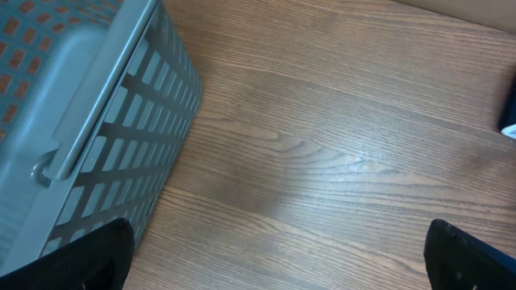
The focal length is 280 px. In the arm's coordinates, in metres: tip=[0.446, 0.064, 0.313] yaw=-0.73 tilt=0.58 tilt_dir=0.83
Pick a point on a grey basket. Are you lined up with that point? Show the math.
Grey basket: at (101, 87)
Where the gripper would land: (273, 185)
Error right in the image ≈ -0.094 m
Error up in the image ≈ 0.066 m
Image right, in the arm's axes = (cos(yaw), sin(yaw)) = (cos(-0.73), sin(-0.73)) = (0.745, -0.667)
Image up, in the arm's axes = (-sin(yaw), cos(yaw)) = (0.667, 0.745)
Move = error right * image right + error up * image up = -0.094 * (0.745, -0.667) + 0.066 * (0.667, 0.745) = (-0.026, 0.112) m
Goal = tip + move = (0.446, 0.064) + (-0.026, 0.112) = (0.420, 0.176) m
Distance to move = sqrt((-0.026)^2 + 0.112^2) = 0.115 m
Lined up (within 0.02 m)? 0.115 >= 0.02, so no
